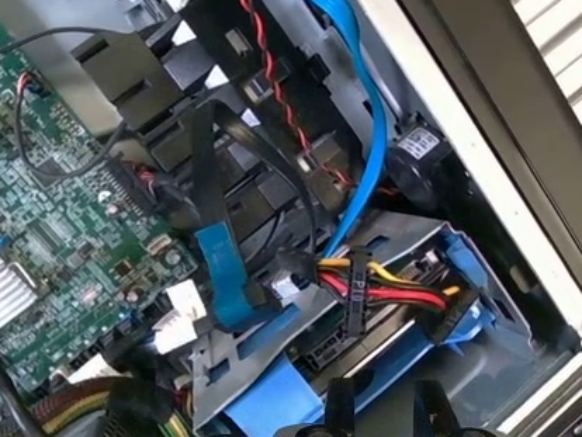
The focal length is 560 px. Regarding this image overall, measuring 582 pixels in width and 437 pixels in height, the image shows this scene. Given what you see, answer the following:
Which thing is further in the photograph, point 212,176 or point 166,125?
point 166,125

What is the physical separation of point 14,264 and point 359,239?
177 mm

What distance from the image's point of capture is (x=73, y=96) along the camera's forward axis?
1.005 feet

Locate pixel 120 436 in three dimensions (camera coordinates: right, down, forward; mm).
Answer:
(-87, 112, 286)

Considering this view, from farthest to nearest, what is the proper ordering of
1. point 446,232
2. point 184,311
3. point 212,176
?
1. point 184,311
2. point 446,232
3. point 212,176

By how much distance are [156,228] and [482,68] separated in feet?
0.65

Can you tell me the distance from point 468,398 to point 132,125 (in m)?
0.18

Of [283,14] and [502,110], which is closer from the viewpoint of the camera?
[502,110]

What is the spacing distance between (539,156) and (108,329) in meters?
0.24

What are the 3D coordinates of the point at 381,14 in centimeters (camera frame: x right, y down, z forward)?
(2.8, -6.2, 16.9)

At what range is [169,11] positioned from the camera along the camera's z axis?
24.0 centimetres

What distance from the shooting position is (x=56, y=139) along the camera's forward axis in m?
0.30

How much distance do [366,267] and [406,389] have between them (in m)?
0.12

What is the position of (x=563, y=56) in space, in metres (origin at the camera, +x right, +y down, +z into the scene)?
(0.189, -0.113, 0.371)

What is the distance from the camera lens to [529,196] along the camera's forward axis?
0.595 feet

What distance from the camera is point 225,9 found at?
227mm

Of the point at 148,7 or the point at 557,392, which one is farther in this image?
the point at 148,7

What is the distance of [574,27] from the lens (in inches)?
14.62

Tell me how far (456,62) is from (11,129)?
223 mm

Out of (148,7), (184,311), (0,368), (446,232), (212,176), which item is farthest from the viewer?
(148,7)

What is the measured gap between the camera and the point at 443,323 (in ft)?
0.59

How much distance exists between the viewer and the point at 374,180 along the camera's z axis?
0.23 m

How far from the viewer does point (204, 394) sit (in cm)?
20.5
